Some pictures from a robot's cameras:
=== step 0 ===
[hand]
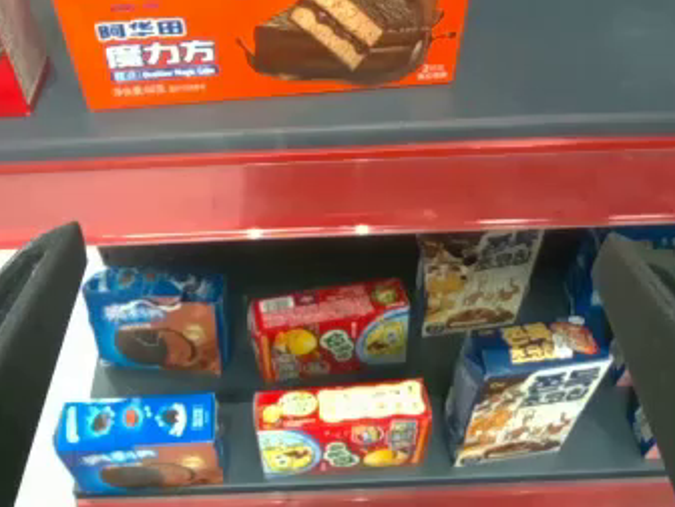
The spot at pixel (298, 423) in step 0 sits 0.49 m from the camera.
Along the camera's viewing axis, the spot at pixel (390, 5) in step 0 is 0.25 m out.
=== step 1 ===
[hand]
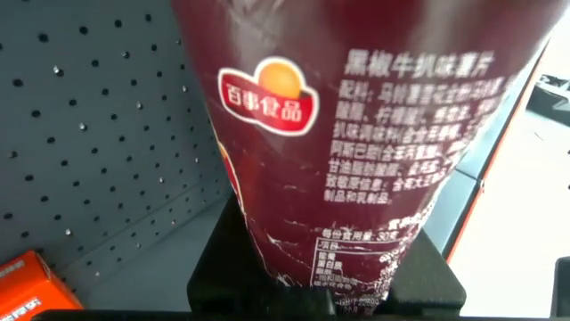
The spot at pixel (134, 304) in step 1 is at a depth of 0.29 m.
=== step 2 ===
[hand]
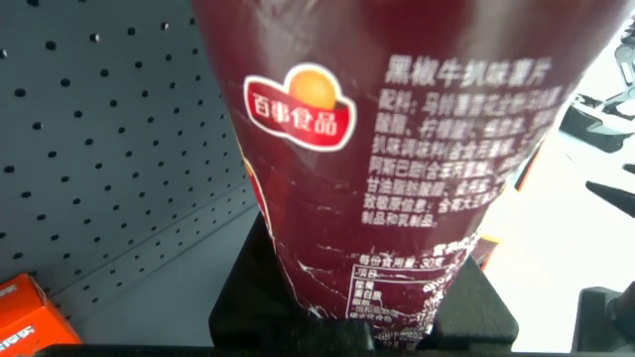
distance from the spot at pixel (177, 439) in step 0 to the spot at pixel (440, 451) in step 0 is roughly 0.22 m
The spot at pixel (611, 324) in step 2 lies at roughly 0.35 m from the camera.
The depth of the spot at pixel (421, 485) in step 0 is 0.54 m.
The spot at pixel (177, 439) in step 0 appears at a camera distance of 0.47 m.
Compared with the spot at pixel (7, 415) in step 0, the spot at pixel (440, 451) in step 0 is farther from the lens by 0.46 m.
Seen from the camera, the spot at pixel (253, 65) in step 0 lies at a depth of 0.26 m.
